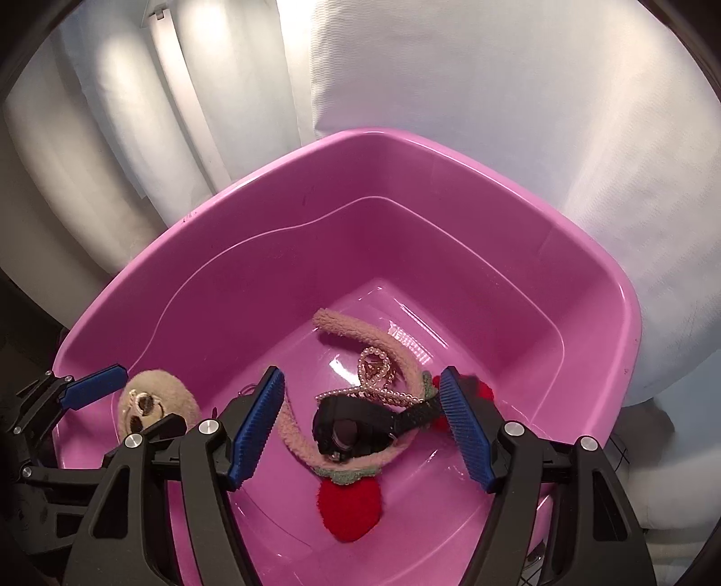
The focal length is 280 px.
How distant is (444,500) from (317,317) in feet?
0.76

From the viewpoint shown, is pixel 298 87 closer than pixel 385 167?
No

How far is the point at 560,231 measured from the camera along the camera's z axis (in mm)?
126

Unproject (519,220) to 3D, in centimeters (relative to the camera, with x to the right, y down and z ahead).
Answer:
(9.8, -5.4, 14.7)

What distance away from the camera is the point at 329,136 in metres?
0.19

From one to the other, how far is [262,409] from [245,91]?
398mm

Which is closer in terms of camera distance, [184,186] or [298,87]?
[298,87]

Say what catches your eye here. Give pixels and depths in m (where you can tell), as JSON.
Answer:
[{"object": "white cushion", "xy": [495, 112], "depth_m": 0.155}, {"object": "pink plastic basin", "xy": [586, 288], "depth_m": 0.125}, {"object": "beige plush toy", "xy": [152, 405], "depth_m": 0.123}, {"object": "black wristwatch", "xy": [347, 428], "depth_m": 0.218}, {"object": "pearl string", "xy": [378, 378]}]

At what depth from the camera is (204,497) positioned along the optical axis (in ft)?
0.15

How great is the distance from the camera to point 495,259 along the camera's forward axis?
0.18 meters

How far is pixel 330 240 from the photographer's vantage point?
0.25 m

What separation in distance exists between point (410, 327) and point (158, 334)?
0.822ft

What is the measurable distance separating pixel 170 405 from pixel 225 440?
99 millimetres

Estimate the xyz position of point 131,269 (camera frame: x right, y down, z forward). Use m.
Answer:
(-0.159, -0.026, 0.141)

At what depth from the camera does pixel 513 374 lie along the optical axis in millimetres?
222

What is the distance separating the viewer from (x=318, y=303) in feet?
0.99

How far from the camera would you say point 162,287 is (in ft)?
0.54

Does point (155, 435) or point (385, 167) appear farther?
point (385, 167)
